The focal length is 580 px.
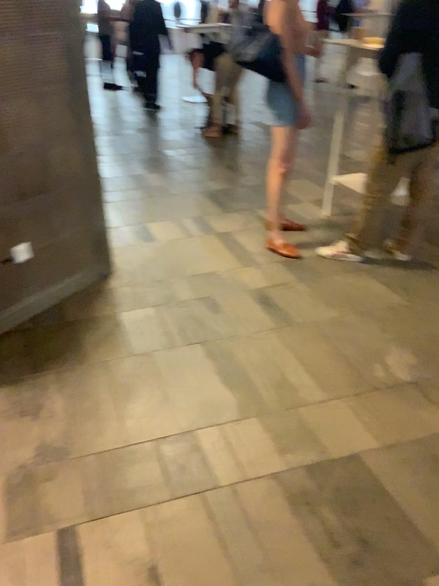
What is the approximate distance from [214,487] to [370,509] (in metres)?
0.50

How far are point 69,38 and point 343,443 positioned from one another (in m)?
2.29

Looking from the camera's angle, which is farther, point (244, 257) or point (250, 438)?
point (244, 257)

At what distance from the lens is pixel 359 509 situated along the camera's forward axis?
1.84m

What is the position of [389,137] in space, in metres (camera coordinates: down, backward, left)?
(-0.82, -3.11, -0.90)

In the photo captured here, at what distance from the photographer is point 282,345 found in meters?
2.74

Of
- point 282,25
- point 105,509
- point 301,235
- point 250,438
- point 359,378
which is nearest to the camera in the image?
point 105,509

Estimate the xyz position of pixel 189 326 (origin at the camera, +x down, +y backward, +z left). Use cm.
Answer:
(17, -293, 15)

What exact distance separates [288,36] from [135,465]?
2561 mm

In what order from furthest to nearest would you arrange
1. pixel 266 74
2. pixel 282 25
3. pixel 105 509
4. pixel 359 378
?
pixel 266 74 → pixel 282 25 → pixel 359 378 → pixel 105 509

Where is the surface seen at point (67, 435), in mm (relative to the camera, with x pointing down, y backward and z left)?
(538, -2190, 576)

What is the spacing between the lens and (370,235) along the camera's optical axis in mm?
3525

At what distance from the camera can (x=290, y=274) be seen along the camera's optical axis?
346cm

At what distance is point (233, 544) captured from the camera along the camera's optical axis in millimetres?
1726

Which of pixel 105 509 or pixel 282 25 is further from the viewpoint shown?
pixel 282 25

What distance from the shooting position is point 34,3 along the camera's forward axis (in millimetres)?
2646

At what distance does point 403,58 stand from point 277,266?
132 cm

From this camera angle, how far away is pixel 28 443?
2.15 m

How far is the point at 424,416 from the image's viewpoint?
2.25m

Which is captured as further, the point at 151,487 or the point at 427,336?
the point at 427,336

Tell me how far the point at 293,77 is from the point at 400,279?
1.35m

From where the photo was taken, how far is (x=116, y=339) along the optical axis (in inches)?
111

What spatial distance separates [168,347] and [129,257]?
1170 millimetres
